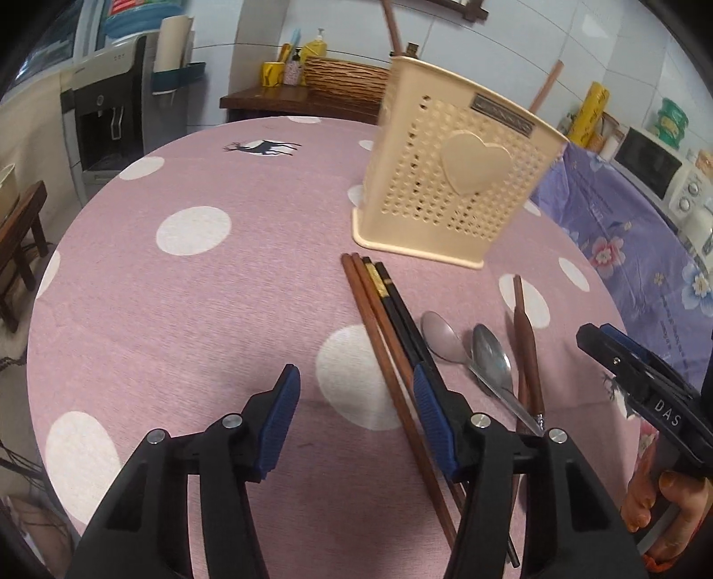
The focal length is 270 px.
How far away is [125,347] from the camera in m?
0.121

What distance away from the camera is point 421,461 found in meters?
0.125

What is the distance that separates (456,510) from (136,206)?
1.191 feet

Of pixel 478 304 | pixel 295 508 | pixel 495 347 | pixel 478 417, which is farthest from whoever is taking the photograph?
pixel 478 304

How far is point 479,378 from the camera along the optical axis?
161 millimetres

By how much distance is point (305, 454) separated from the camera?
4.62 inches

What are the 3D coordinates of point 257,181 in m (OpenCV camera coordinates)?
(-0.109, -0.129, 0.265)

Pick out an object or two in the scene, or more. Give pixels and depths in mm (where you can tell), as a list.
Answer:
- cream perforated utensil holder (455, 178): 175 mm
- water dispenser (112, 112)
- round table (192, 223): 202 mm

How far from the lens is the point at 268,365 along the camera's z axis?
0.144 m

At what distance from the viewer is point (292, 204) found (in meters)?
0.248

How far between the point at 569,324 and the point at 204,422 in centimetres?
34.2

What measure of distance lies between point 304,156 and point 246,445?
0.352 meters

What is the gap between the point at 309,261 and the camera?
0.202 meters

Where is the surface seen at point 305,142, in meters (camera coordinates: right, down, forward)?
(-0.080, -0.241, 0.368)

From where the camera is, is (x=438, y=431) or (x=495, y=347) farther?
(x=495, y=347)

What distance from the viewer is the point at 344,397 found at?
142 millimetres

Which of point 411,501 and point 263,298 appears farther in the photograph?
point 263,298

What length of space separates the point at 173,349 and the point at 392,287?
5.99 inches
